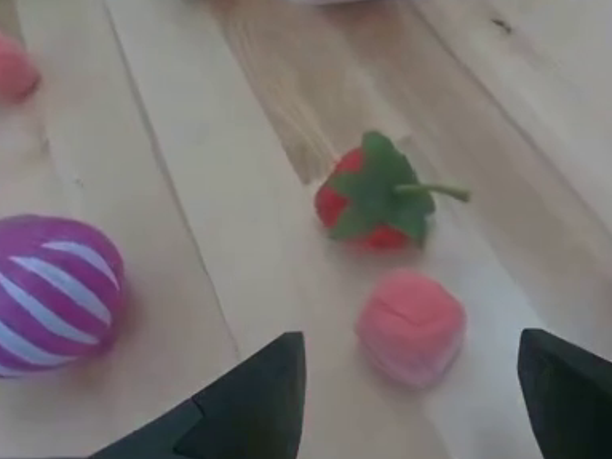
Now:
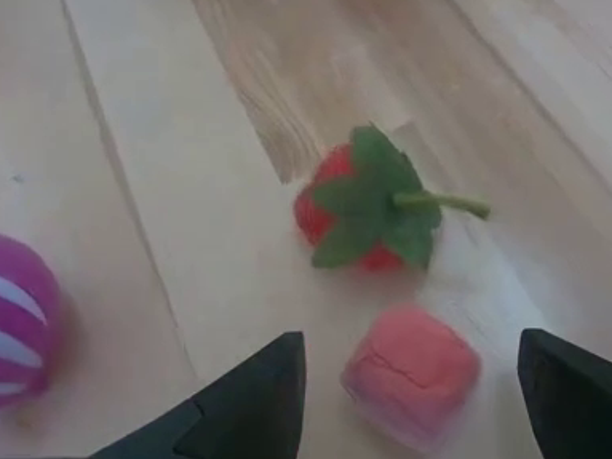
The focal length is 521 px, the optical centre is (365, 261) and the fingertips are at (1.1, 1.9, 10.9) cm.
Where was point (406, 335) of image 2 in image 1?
[405, 288]
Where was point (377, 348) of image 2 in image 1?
[383, 298]
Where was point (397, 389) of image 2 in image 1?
[397, 330]
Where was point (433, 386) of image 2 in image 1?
[427, 324]
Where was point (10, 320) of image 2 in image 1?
[94, 282]
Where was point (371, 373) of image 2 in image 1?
[377, 319]
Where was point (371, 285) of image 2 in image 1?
[376, 262]
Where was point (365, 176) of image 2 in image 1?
[371, 170]
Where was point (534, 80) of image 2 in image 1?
[510, 103]
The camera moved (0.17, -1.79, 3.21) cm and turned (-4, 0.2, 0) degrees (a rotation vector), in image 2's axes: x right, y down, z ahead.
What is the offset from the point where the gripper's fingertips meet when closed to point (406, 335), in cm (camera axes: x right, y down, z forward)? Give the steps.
Same point in image 1: (405, 288)
Lens distortion: small
Without the rotation = (405, 288) rotated by (4, -0.2, 0) degrees = (403, 252)
Disparity in y = 252 - 335 = -83 px
Pixels from centre = 252 - 261 = -9 px
Depth = (focal length · move down - pixels from centre · move ahead) / disparity = (521 · (-1.79) - (-9) · 3.21) / (-83) = (-932.59 - (-28.89)) / (-83) = -903.7 / (-83) = 10.9 cm
Right of the camera = (x - centre x) · depth / focal length = (406 - 365) · 10.9 / 521 = 0.9 cm
Down from the camera = (y - centre y) · depth / focal length = (335 - 261) · 10.9 / 521 = 1.5 cm
From the fingertips = (right, down, depth) - fingertips = (0.9, 1.5, 10.9) - (1.1, 1.9, 10.9) = (-0.2, -0.4, 0.0) cm
If I closed now, would that point be between the fingertips? yes
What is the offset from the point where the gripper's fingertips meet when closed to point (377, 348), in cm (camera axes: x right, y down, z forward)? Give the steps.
Same point in image 1: (383, 298)
Lens distortion: small
Without the rotation = (383, 298) rotated by (4, -0.2, 0) degrees = (381, 262)
Disparity in y = 262 - 348 = -86 px
Pixels from centre = 262 - 261 = 1 px
Depth = (focal length · move down - pixels from centre · move ahead) / disparity = (521 · (-1.79) - 1 · 3.21) / (-86) = (-932.59 - 3.21) / (-86) = -935.8 / (-86) = 10.9 cm
Right of the camera = (x - centre x) · depth / focal length = (377 - 365) · 10.9 / 521 = 0.3 cm
Down from the camera = (y - centre y) · depth / focal length = (348 - 261) · 10.9 / 521 = 1.8 cm
From the fingertips = (right, down, depth) - fingertips = (0.3, 1.8, 10.9) - (1.1, 1.9, 10.9) = (-0.8, -0.1, 0.0) cm
If I closed now, would that point be between the fingertips? yes
